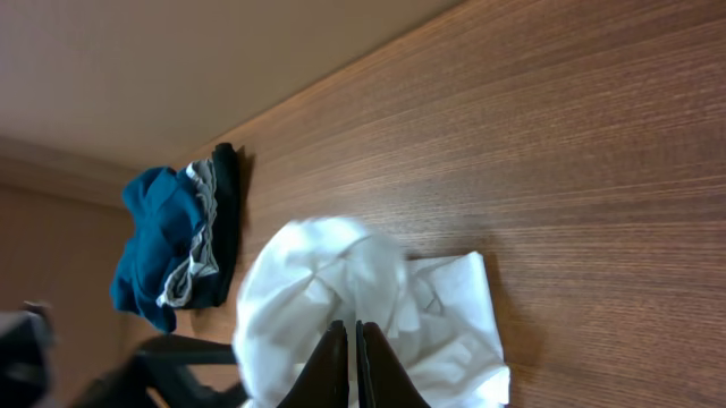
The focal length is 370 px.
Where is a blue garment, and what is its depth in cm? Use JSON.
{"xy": [160, 193], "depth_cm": 58.1}
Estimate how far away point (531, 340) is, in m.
0.260
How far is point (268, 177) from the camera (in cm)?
55.8
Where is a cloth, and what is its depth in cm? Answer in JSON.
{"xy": [197, 266], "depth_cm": 54.1}
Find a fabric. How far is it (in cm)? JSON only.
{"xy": [210, 289], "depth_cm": 56.4}
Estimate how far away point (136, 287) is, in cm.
55.0
